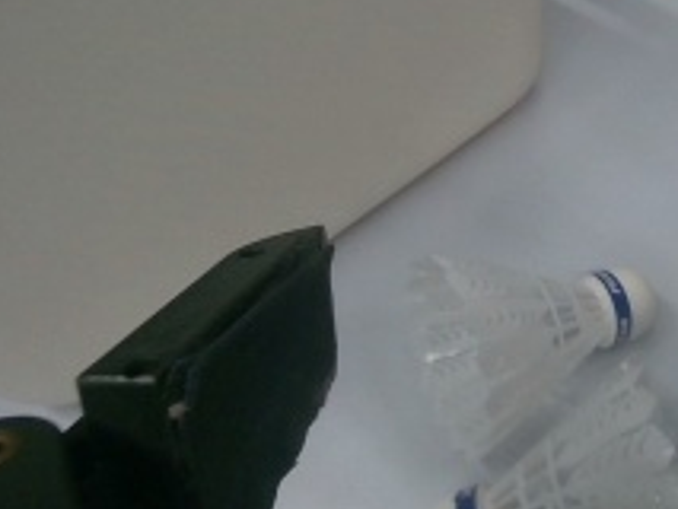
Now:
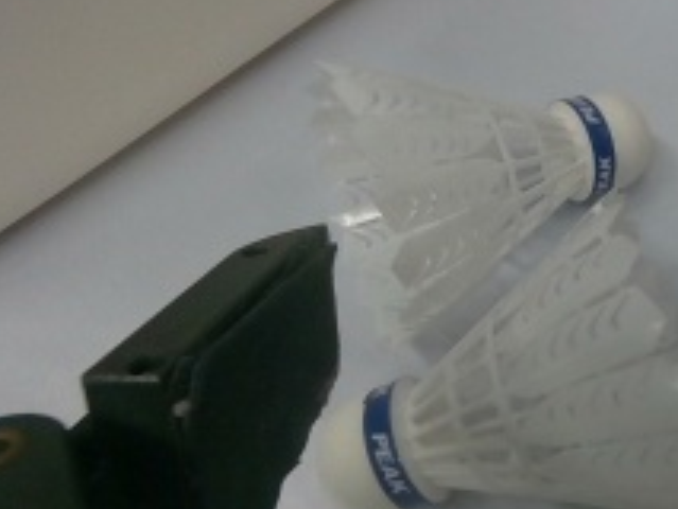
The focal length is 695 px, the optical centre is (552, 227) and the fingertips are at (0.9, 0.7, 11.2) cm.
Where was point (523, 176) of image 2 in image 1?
[564, 330]
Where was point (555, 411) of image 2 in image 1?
out of view
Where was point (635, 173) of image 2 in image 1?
[645, 326]
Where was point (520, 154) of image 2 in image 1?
[564, 317]
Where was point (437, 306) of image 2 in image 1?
[506, 430]
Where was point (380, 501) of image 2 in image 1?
out of view
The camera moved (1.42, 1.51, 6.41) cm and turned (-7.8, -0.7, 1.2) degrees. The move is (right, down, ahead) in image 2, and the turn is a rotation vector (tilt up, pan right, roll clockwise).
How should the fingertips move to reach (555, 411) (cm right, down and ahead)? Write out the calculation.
Same point in image 1: out of view, so can't triangulate
Depth by eye ≈ 11.8 cm
Right of the camera = (x − centre x) × depth / focal length = (555 − 552) × 11.8 / 695 = 0.1 cm
Down from the camera = (y − centre y) × depth / focal length = (411 − 227) × 11.8 / 695 = 3.1 cm
From the fingertips = (right, down, depth) − fingertips = (0.1, 3.1, 11.8) − (0.9, 0.7, 11.2) = (-0.8, 2.4, 0.6) cm
Is that point where the fingertips would close? no
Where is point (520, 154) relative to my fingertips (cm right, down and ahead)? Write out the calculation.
Same point in image 1: (564, 317)
Lens distortion: small
Corrected for the turn = (564, 317) rotated by (7.8, 0.7, -1.2) degrees = (573, 222)
Disparity in y = 222 − 154 = 68 px
Pixels from centre = 222 − 227 = -5 px
Depth = (focal length × move down − pixels from centre × move ahead) / disparity = (695 × 1.51 − (-5) × 6.41) / 68 = (1049.45 − (-32.05)) / 68 = 1081.5 / 68 = 15.9 cm
Right of the camera = (x − centre x) × depth / focal length = (520 − 552) × 15.9 / 695 = -0.7 cm
Down from the camera = (y − centre y) × depth / focal length = (154 − 227) × 15.9 / 695 = -1.7 cm
From the fingertips = (right, down, depth) − fingertips = (-0.7, -1.7, 15.9) − (0.9, 0.7, 11.2) = (-1.6, -2.4, 4.7) cm
Is that point where the fingertips would close? no
